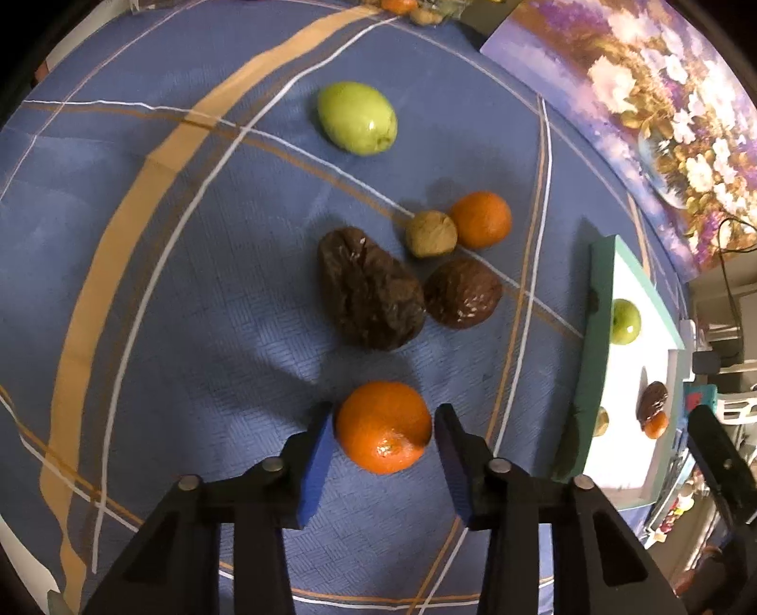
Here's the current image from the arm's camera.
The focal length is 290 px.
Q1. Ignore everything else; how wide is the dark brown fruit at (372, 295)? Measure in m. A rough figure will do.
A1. 0.04 m

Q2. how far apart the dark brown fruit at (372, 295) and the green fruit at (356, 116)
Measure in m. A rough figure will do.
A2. 0.09 m

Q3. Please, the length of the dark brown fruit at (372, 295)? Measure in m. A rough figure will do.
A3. 0.06 m

